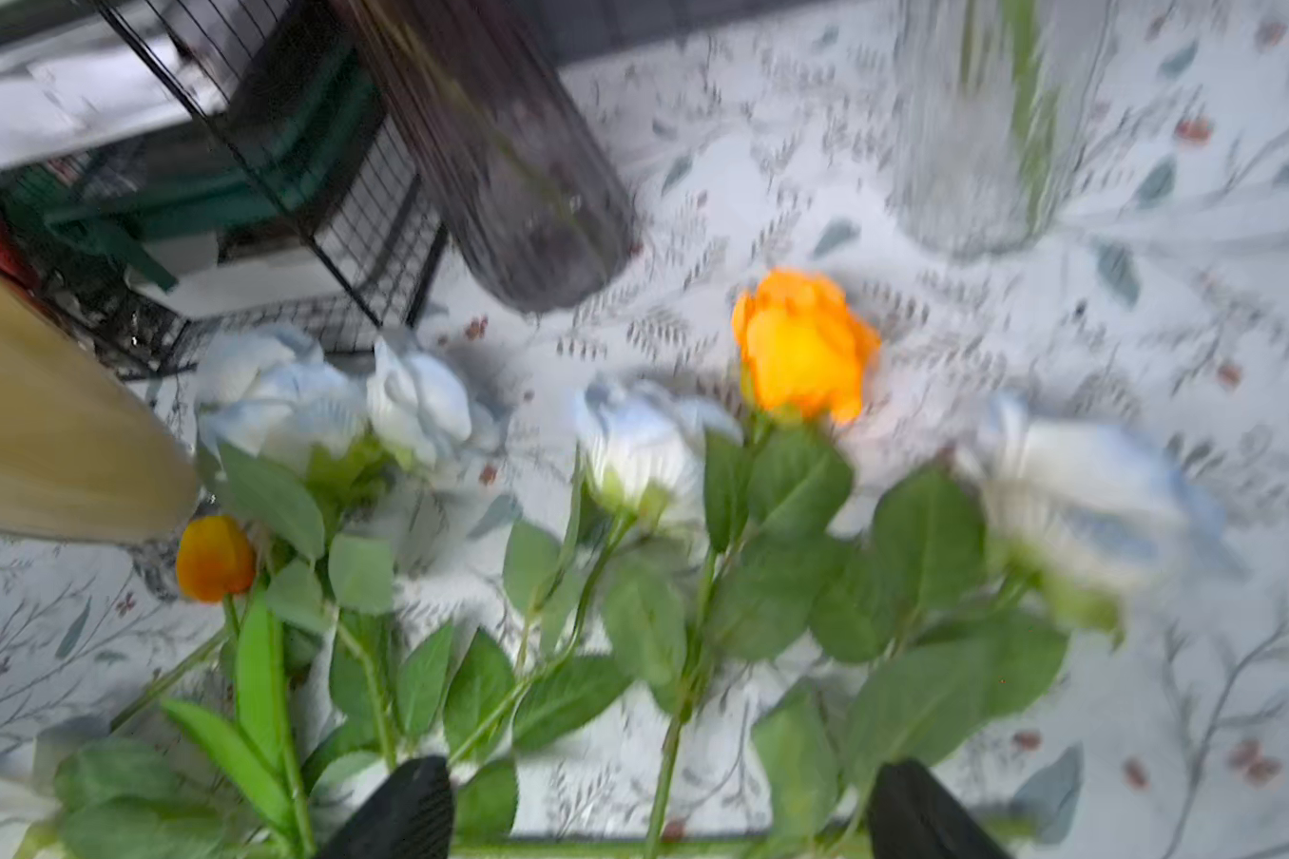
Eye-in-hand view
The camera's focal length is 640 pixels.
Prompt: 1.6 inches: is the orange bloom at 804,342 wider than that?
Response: yep

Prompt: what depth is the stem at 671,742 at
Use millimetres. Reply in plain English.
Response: The stem at 671,742 sits 227 millimetres from the camera.

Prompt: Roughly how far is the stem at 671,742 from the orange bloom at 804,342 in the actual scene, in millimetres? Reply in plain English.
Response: The Euclidean distance from the stem at 671,742 to the orange bloom at 804,342 measures 148 millimetres.

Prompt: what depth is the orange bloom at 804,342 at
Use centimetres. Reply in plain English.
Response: In this image, the depth of the orange bloom at 804,342 is roughly 25.3 centimetres.

